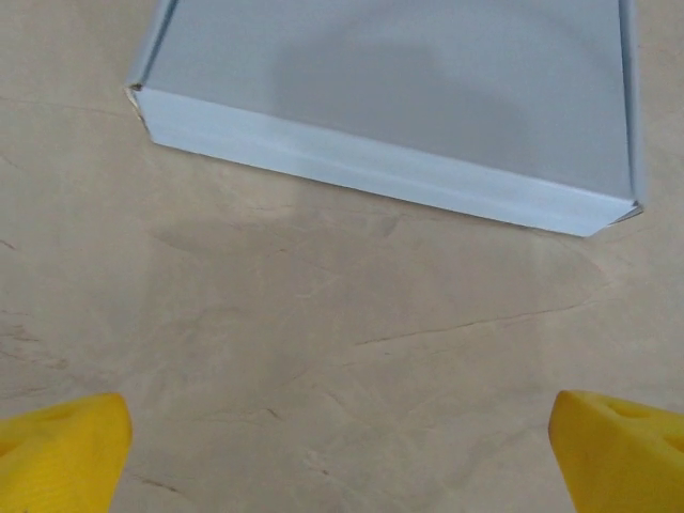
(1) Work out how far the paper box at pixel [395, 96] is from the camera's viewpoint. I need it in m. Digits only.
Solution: 0.163
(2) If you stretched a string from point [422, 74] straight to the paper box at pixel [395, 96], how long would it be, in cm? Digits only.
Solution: 1.7
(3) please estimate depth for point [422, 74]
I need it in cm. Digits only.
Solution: 16.8
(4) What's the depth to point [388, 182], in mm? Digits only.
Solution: 174
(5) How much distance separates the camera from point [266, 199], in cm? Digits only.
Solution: 17.7
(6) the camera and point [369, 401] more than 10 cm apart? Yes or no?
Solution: Yes.
